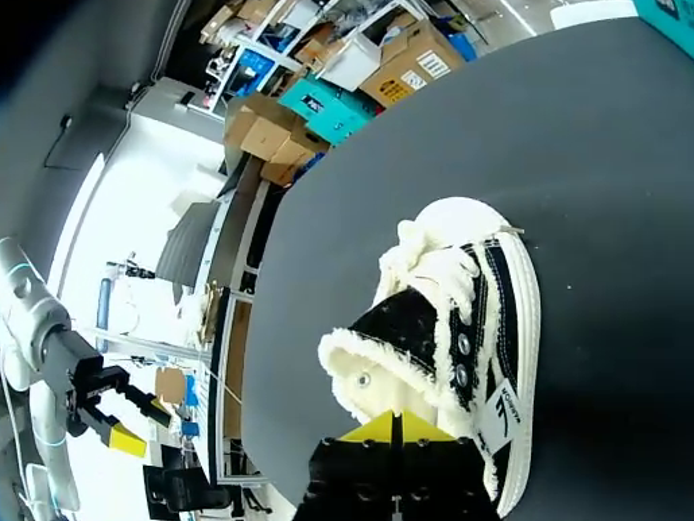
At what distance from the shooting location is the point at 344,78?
1315 mm

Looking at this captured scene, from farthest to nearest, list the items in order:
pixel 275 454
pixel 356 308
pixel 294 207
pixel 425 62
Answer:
1. pixel 425 62
2. pixel 294 207
3. pixel 275 454
4. pixel 356 308

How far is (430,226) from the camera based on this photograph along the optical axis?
198 mm

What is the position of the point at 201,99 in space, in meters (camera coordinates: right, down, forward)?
(-1.864, -2.039, 2.771)

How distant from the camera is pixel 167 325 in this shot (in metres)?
2.479

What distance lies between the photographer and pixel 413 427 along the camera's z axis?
0.277ft

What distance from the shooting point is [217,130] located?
3025 millimetres

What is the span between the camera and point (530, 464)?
4.87 inches

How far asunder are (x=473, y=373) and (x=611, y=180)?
0.622 ft

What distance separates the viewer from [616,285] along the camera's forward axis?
4.87 inches

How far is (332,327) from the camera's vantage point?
36.9 centimetres

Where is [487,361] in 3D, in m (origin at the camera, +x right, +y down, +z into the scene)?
(0.076, 0.054, 0.134)

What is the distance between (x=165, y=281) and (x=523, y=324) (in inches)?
123.99

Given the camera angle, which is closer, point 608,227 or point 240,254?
point 608,227

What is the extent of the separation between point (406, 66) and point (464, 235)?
1.430m

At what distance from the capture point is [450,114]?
0.334m

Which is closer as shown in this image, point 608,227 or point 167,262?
point 608,227

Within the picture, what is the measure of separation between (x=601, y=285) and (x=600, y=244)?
0.031 metres

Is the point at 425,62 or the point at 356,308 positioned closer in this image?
the point at 356,308

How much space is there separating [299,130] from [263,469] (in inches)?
75.21

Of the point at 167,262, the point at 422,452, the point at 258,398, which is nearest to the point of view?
the point at 422,452

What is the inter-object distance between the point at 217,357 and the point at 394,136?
116.0cm

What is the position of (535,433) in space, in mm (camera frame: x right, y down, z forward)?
(126, 115, 134)
